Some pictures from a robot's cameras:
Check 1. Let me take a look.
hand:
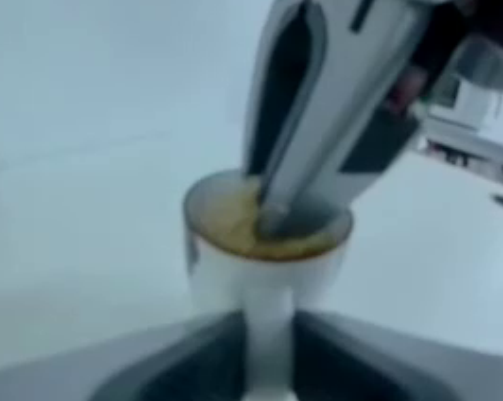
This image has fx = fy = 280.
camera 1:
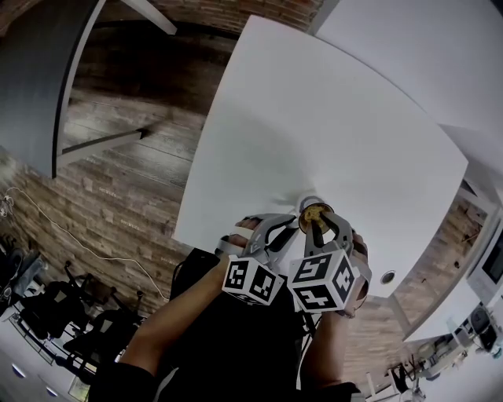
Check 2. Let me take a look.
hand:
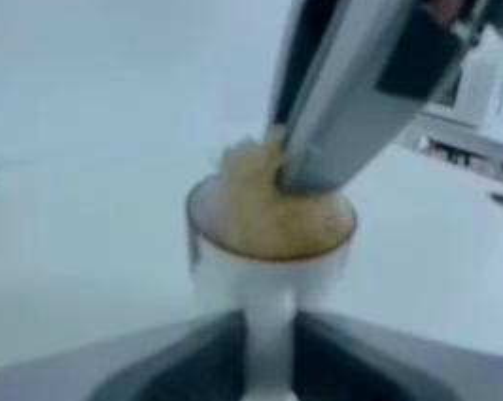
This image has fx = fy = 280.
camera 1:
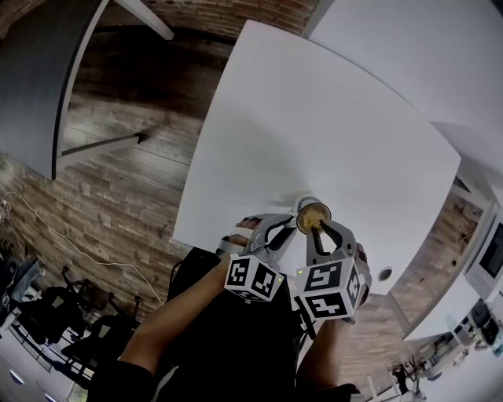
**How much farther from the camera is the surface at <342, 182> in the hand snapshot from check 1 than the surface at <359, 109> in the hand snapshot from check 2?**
31 millimetres

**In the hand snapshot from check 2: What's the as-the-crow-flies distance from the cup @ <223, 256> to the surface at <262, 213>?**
Approximately 24 millimetres

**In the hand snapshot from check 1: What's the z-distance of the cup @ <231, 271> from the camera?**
Approximately 96 millimetres

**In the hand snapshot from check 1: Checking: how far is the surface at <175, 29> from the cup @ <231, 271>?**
Approximately 454 millimetres

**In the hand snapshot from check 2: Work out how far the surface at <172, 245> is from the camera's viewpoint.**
Approximately 251 millimetres

